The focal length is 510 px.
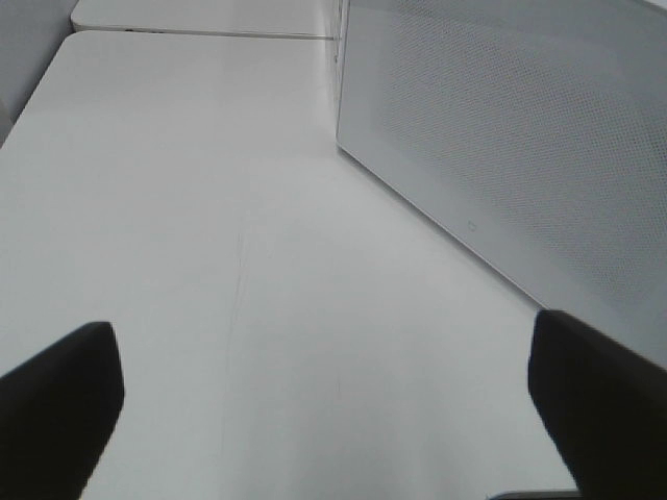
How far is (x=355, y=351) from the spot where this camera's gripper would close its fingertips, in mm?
288

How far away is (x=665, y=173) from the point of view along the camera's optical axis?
30.0cm

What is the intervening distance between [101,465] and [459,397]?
0.249 meters

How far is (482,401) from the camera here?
37.8cm

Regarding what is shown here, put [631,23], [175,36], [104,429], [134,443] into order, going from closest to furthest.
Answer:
[104,429] → [631,23] → [134,443] → [175,36]

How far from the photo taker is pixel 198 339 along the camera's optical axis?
403mm

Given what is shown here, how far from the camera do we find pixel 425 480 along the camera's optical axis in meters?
0.341

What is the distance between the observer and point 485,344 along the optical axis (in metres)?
0.409

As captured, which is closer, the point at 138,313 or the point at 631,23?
the point at 631,23

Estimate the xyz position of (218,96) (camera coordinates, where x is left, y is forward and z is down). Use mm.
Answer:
(135, 616, -156)

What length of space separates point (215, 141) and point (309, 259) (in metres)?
0.192

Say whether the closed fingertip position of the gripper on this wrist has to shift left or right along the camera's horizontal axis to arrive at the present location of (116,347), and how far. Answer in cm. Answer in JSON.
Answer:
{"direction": "left", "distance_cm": 4.9}

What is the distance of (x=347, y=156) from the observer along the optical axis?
55.3 cm

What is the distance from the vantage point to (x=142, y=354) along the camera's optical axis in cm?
39.3

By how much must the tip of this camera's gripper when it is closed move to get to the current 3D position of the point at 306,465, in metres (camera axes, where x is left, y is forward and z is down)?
(0.016, 0.224, 0.127)

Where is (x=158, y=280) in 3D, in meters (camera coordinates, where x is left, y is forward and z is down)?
(0.147, 0.438, 0.045)

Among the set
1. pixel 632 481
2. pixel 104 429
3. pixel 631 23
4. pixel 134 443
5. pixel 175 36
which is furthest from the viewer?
pixel 175 36

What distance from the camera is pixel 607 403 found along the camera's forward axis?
9.3 cm

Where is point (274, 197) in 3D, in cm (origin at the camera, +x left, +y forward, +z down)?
(5.6, 50.9, -3.0)

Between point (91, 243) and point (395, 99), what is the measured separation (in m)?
0.300

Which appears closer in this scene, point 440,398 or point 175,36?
point 440,398

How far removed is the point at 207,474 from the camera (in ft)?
1.112

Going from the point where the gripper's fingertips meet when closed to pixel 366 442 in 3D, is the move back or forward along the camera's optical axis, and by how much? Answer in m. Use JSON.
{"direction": "forward", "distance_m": 0.235}

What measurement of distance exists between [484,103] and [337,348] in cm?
21.6

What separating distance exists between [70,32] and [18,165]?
29.5cm

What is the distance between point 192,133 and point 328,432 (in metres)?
0.356

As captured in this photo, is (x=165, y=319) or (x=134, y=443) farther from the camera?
(x=165, y=319)
